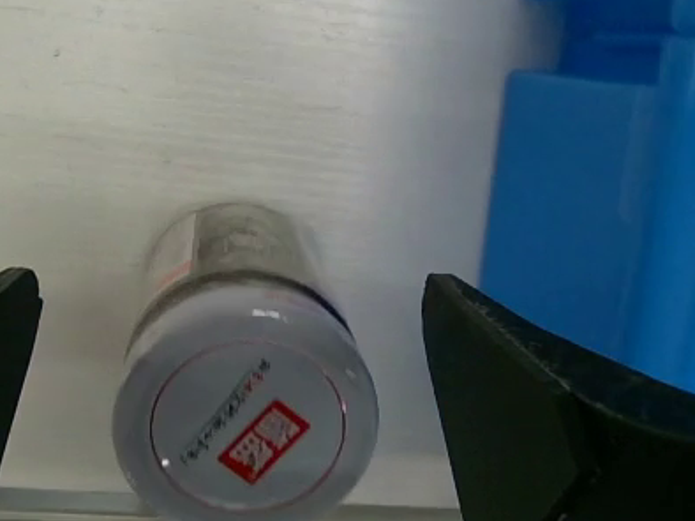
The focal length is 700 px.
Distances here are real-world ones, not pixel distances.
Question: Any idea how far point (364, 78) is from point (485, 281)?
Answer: Somewhere around 8.4 cm.

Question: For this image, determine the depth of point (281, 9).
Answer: Depth: 21.9 cm.

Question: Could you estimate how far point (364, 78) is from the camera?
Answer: Depth: 23.1 cm.

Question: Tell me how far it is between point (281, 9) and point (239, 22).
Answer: Roughly 1.4 cm in a straight line.

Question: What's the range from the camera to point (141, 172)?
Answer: The depth is 22.7 cm.

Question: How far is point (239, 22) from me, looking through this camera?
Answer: 21.7 cm, roughly.

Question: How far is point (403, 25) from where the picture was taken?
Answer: Somewhere near 22.8 cm.

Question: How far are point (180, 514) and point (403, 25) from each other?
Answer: That's roughly 16.2 cm.

